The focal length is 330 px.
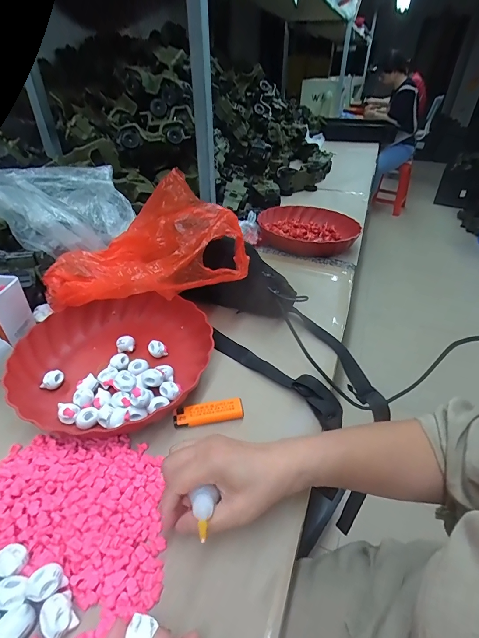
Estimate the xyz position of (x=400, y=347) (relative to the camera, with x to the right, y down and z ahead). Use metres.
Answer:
(0.956, 0.168, 1.983)

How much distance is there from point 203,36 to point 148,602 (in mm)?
842

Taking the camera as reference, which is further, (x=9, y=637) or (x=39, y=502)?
(x=39, y=502)

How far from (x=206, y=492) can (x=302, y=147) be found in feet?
5.204

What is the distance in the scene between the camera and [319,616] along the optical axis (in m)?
0.330

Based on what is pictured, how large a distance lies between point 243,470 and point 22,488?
7.98 inches

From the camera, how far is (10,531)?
0.934 feet

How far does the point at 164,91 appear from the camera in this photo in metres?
0.915

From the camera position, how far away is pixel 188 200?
0.472 m

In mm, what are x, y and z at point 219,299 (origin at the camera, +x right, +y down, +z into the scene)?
(-36, -35, 583)

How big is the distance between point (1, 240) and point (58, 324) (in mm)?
205

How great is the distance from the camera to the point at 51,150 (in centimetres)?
90.7

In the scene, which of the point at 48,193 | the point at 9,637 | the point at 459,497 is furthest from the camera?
the point at 48,193

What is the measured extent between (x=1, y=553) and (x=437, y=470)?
0.384m

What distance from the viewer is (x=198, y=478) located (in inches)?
10.87

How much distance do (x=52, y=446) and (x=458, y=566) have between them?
1.187 feet

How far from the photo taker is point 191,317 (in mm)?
510

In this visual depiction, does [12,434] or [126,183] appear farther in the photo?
[126,183]

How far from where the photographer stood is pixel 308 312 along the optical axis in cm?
55.4

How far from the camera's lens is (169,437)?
37.7 cm

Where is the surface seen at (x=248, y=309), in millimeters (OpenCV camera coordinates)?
(14, -17, 567)

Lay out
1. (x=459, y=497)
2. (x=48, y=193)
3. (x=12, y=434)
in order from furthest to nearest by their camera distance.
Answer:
(x=48, y=193)
(x=12, y=434)
(x=459, y=497)

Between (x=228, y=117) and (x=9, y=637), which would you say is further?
(x=228, y=117)
